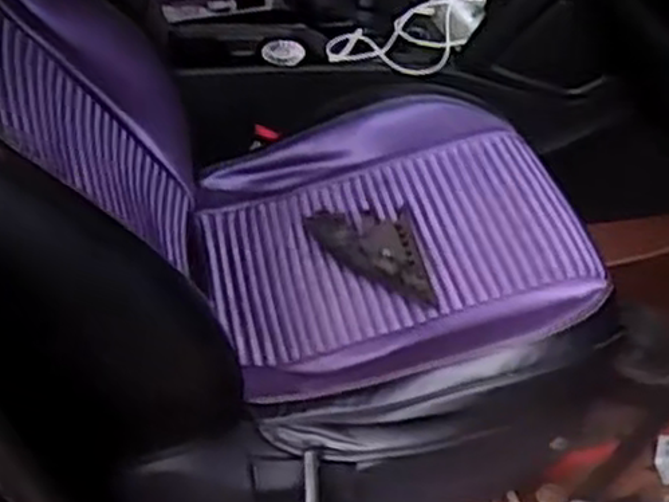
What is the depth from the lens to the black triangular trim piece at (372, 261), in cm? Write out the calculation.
Edges: (302, 221), (436, 290)
True size parallel to the image plane ≈ 17.8 cm
Size in the image = √((436 − 302)² + (290 − 221)²) = 151 px
Focal length ≈ 950 px
Distance from the camera = focal length × true size / size in the image = 950 × 17.8 / 151 = 112.0 cm
